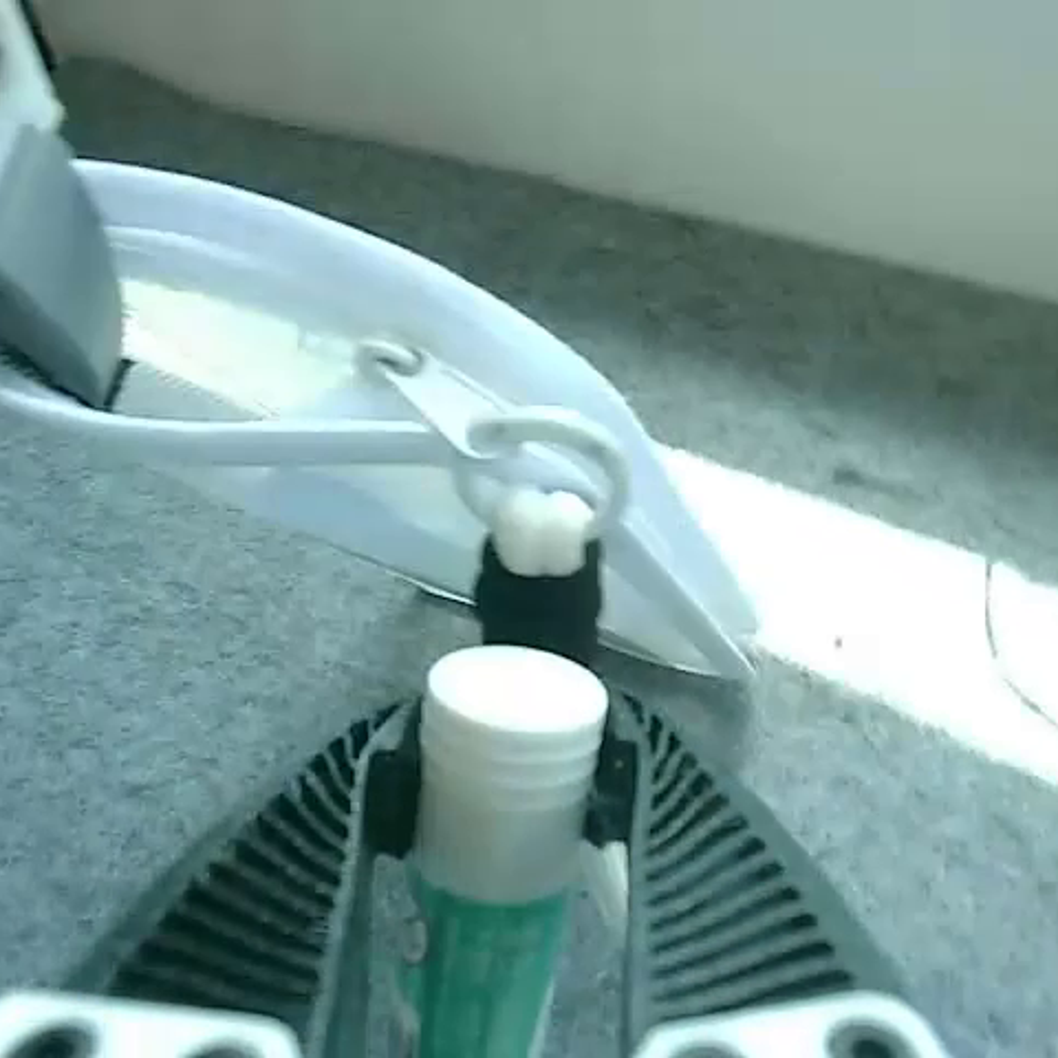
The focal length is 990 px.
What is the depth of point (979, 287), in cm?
43.7
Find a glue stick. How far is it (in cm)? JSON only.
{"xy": [514, 715], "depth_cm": 11.3}
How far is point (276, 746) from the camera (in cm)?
31.8
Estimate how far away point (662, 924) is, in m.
0.088
